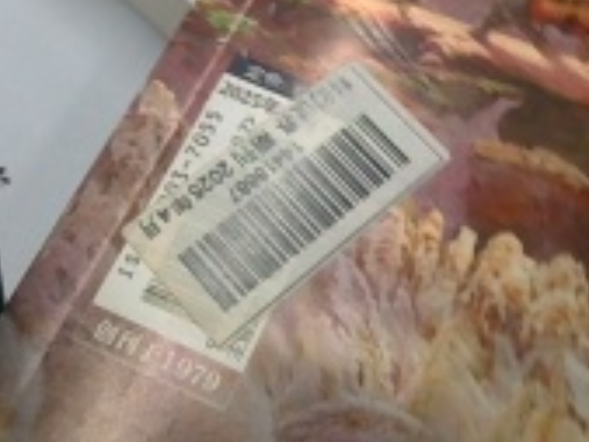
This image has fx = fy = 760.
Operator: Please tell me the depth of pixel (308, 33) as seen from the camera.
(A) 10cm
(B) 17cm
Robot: (A)
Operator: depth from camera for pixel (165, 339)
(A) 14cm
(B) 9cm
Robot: (B)
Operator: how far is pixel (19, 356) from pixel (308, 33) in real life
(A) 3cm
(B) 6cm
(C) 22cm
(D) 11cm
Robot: (B)
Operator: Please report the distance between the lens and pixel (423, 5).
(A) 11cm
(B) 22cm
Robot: (A)
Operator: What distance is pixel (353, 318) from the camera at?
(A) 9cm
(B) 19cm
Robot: (A)
